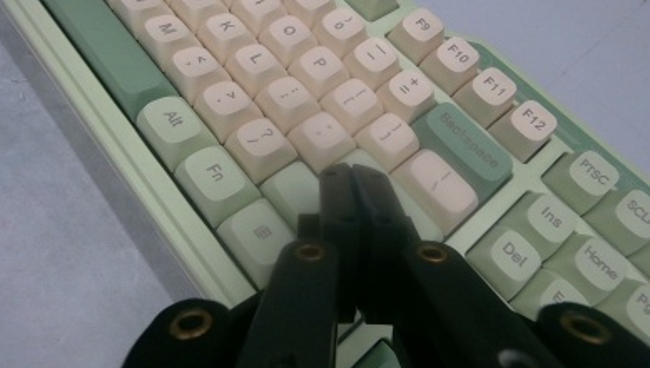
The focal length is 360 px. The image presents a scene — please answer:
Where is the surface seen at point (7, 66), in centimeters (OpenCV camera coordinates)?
(-12.7, -4.7, 14.3)

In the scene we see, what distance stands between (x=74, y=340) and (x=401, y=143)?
0.12 m

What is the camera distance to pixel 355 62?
13.7 cm

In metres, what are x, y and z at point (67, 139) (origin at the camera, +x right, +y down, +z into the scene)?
(-0.096, -0.017, 0.134)

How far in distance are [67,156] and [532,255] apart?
0.534ft

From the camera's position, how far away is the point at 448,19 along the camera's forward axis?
0.22m

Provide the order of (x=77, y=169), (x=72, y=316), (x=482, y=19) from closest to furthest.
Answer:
(x=72, y=316) < (x=77, y=169) < (x=482, y=19)

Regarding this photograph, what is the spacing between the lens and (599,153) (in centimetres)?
14.1

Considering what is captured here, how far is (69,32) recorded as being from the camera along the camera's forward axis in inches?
5.10

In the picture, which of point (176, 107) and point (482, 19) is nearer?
point (176, 107)

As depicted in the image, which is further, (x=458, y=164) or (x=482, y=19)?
(x=482, y=19)

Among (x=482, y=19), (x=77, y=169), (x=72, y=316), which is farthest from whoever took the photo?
(x=482, y=19)

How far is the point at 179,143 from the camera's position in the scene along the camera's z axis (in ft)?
0.36

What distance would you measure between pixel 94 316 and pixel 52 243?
0.095ft

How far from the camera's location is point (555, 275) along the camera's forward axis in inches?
4.47

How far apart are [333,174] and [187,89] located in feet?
0.21

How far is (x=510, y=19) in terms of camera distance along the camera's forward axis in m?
0.23

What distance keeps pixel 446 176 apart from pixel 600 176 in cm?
5.5

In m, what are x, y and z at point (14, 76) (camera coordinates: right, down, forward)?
(-0.123, -0.043, 0.142)

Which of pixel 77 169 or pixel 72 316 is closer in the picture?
pixel 72 316

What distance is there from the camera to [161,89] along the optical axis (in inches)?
4.73

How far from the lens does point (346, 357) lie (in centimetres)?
9.6

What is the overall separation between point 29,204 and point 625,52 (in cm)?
33.6
